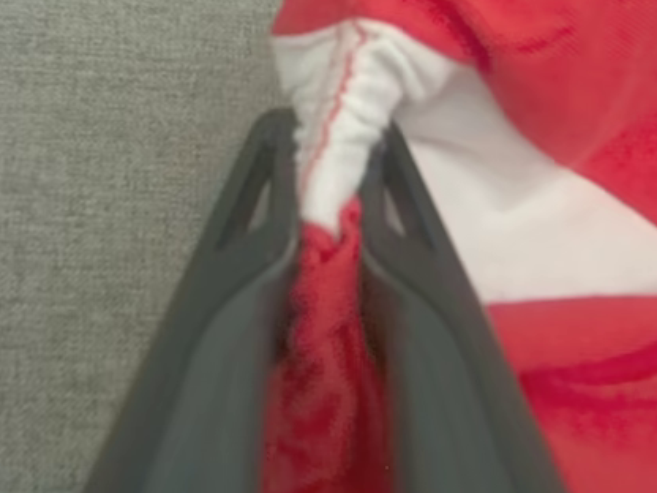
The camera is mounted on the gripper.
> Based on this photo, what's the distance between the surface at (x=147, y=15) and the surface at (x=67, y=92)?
25 millimetres
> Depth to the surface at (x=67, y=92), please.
154 millimetres
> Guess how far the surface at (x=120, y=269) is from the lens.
151 millimetres
